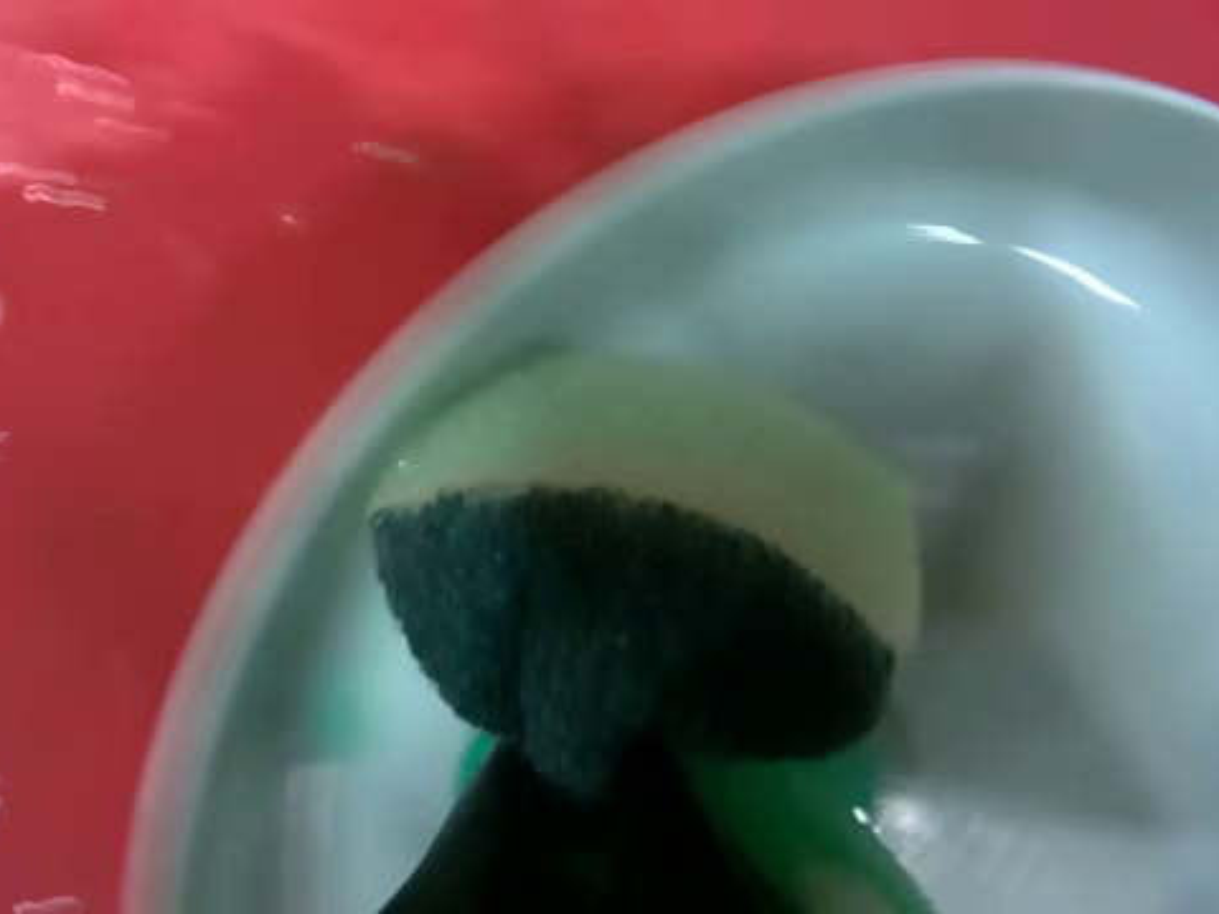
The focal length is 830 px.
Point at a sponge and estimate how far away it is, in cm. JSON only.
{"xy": [646, 554], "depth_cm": 8.9}
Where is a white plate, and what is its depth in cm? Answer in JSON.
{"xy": [1024, 257], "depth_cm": 10.4}
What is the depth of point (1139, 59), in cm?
10.7
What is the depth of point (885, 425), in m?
0.11
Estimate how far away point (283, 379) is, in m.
0.09
